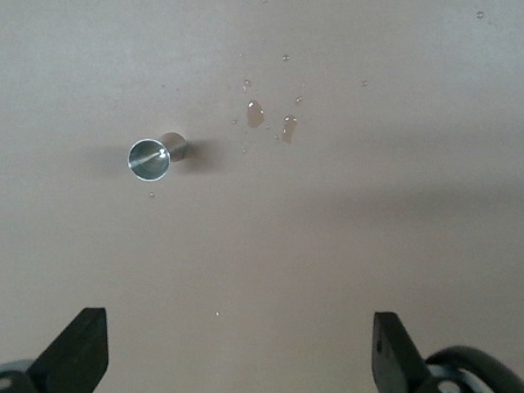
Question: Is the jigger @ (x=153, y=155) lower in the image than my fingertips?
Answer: no

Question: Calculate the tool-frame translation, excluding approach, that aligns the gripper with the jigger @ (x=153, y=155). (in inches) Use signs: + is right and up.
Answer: -5.0, 1.5

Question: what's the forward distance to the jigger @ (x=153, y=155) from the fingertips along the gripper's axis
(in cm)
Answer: 37.2

